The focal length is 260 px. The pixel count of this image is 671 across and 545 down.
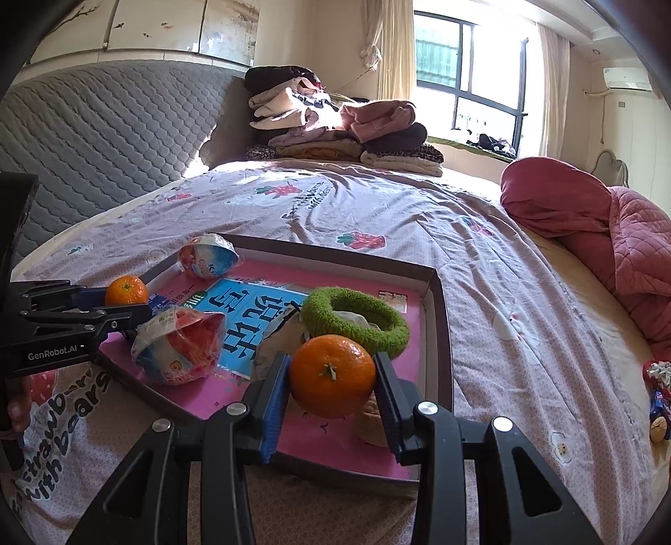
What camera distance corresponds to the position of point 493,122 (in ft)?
7.482

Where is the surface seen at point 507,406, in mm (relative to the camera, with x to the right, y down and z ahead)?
(137, 89, 154)

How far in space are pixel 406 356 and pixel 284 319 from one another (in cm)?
10.2

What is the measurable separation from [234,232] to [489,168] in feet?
9.253

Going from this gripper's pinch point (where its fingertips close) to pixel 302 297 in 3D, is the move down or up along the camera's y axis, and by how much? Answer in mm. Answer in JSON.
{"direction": "up", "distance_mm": 32}

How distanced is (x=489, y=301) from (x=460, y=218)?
10.96 inches

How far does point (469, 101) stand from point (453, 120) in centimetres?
39.5

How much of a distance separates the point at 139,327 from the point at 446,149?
9.526 ft

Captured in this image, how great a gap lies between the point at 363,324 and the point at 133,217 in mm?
593

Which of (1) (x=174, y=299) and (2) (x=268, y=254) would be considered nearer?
(1) (x=174, y=299)

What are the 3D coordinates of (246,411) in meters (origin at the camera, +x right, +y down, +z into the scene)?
(-0.028, 0.038, 0.073)

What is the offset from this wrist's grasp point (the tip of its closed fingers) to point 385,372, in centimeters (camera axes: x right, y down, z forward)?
(1.9, -0.5, -3.3)

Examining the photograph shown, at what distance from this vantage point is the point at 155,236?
0.372 metres

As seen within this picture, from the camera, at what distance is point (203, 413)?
14.4cm

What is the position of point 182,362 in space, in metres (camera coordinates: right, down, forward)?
(-0.095, 0.043, 0.138)

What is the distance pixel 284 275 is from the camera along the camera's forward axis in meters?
0.293

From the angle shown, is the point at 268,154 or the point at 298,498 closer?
the point at 298,498

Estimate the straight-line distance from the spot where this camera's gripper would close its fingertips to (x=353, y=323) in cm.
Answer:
2.9

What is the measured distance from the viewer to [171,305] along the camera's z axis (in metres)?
0.197

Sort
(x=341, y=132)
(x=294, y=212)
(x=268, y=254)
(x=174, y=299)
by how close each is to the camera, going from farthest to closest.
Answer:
(x=341, y=132), (x=294, y=212), (x=268, y=254), (x=174, y=299)

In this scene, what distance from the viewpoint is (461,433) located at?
0.065 m

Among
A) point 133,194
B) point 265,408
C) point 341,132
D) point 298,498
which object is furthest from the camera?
point 341,132

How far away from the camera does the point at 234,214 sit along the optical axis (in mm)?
447

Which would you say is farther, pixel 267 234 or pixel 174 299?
pixel 267 234

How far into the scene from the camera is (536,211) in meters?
0.527

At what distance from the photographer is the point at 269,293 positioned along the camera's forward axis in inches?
10.37

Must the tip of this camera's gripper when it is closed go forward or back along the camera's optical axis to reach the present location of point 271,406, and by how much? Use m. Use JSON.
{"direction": "back", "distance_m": 0.052}
